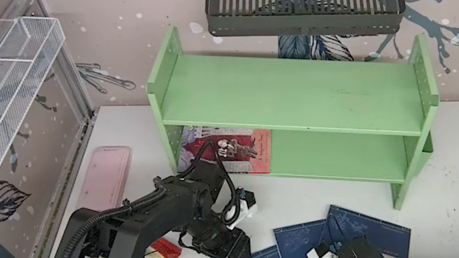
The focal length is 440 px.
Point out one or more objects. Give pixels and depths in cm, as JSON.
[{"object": "black hanging slotted basket", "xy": [239, 1], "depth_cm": 95.3}]
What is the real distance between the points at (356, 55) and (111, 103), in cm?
68.8
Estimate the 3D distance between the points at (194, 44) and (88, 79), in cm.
32.3
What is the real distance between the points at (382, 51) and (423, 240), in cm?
48.9
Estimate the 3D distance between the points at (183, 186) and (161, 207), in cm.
11.6
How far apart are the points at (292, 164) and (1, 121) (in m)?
0.533
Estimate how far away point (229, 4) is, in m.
0.953
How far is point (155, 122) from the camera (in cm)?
84.1
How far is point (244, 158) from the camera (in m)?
0.952
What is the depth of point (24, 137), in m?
1.002
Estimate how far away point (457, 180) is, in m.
1.078
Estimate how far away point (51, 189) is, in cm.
112.0
